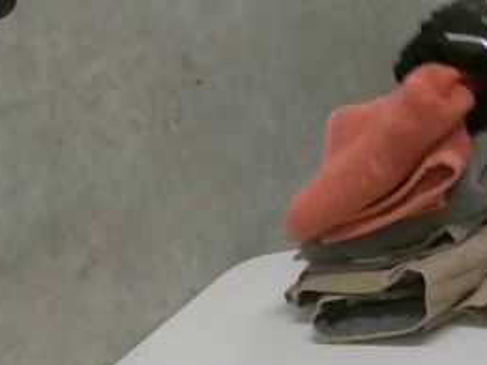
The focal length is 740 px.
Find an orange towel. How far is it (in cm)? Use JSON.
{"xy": [398, 146], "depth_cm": 59.6}
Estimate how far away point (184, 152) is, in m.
0.967
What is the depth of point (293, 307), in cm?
76.0
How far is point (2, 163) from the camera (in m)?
0.756
